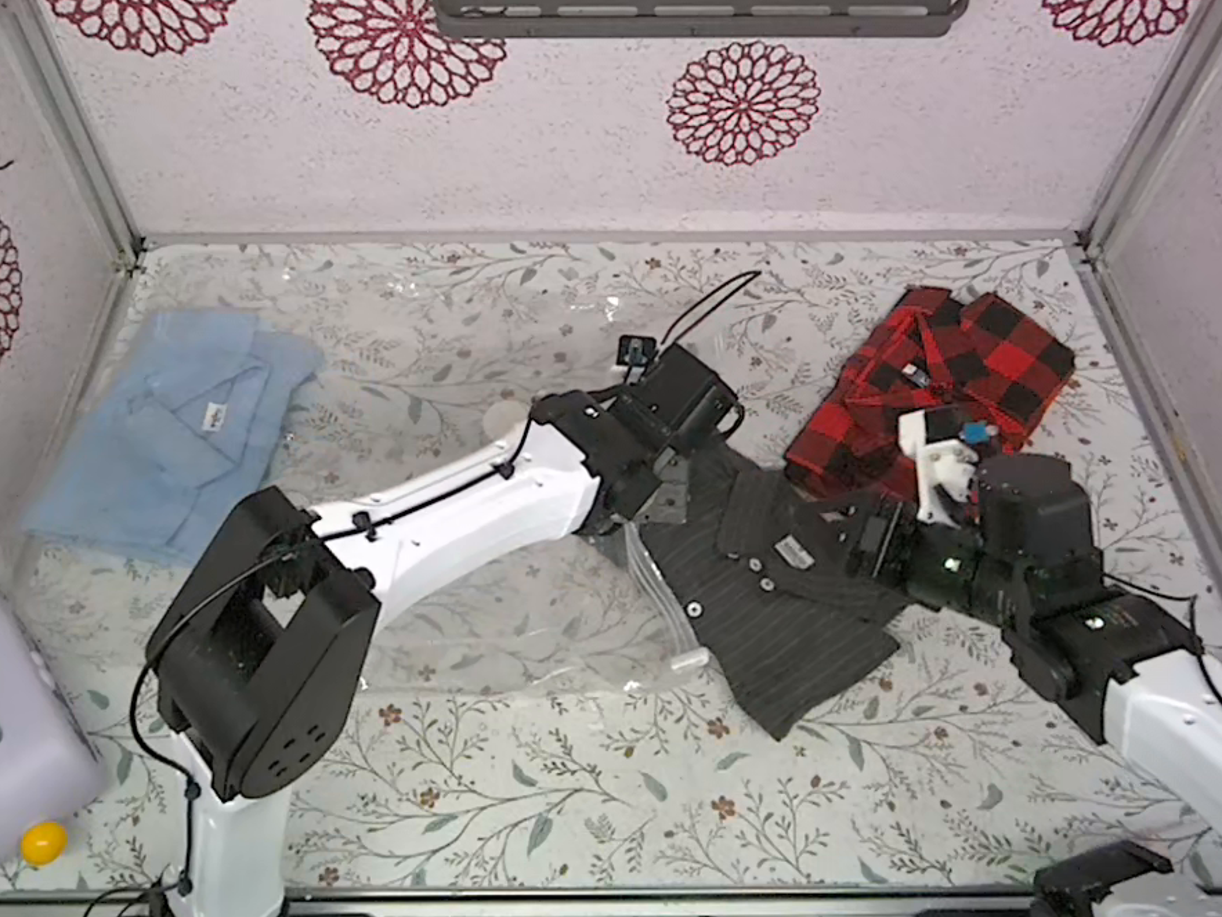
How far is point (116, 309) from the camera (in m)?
1.235
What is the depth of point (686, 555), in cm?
92.2
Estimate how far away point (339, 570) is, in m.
0.498
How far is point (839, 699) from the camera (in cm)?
88.1
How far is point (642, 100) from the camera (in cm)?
113.6
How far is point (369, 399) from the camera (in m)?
1.090
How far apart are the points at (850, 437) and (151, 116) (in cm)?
82.5
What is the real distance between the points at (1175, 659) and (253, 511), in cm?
51.2
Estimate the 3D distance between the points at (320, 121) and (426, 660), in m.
0.599
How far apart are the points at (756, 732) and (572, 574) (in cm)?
21.3
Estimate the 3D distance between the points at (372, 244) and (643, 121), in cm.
35.3
